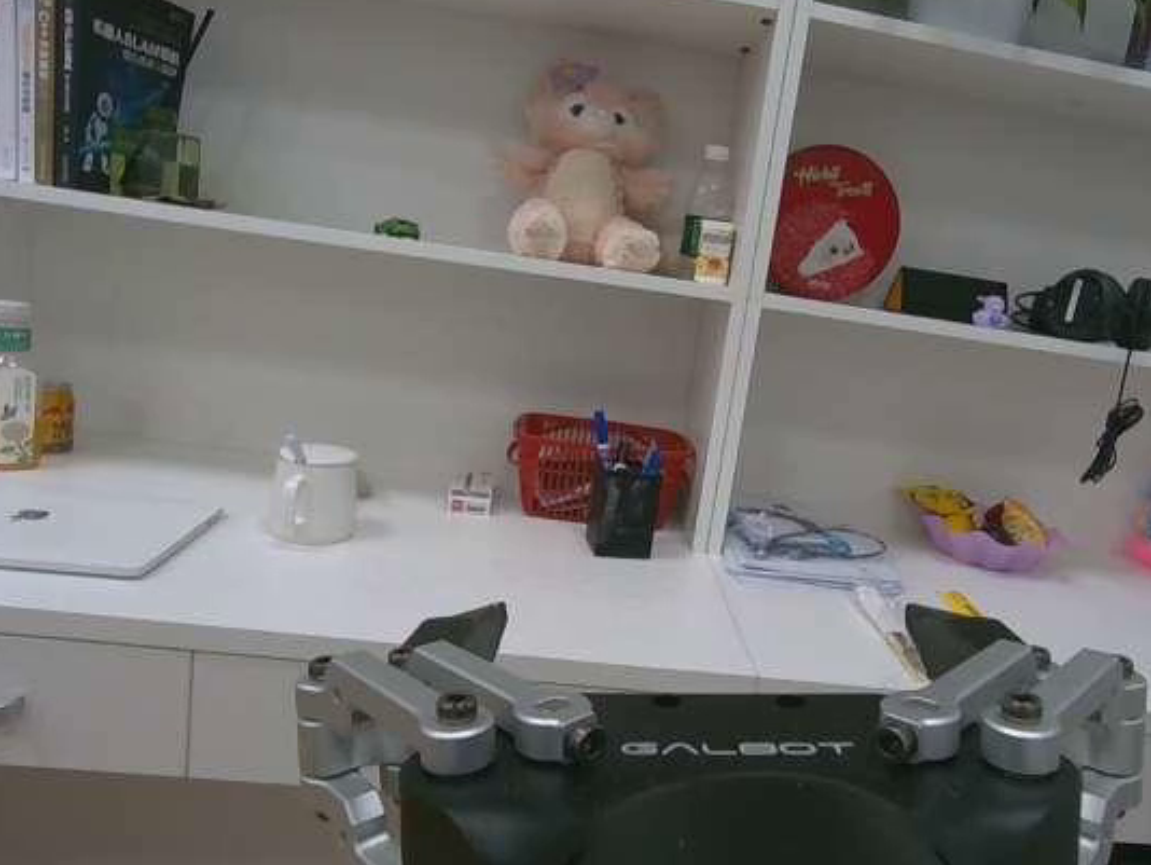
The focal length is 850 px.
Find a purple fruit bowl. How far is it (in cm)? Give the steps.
Location: (975, 548)
Endpoints: (931, 538), (1051, 553)
Size in pixels = √((1051 − 931)² + (553 − 538)²) = 121 px
Real size ≈ 16.7 cm
Depth = focal length × real size / size in pixels = 850 × 16.7 / 121 = 117.3 cm
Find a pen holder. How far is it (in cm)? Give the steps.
Location: (621, 523)
Endpoints: (617, 556), (629, 470)
Size in pixels = √((629 − 617)² + (556 − 470)²) = 87 px
Real size ≈ 10.9 cm
Depth = focal length × real size / size in pixels = 850 × 10.9 / 87 = 106.5 cm
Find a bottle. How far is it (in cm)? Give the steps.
Location: (708, 236)
Endpoints: (703, 281), (720, 144)
Size in pixels = √((720 − 703)² + (281 − 144)²) = 138 px
Real size ≈ 19.0 cm
Depth = focal length × real size / size in pixels = 850 × 19.0 / 138 = 117.0 cm
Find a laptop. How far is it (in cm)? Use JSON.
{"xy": [42, 529], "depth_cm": 83.9}
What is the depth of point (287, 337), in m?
1.25
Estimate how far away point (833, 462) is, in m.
1.37
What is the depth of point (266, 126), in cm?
118.6
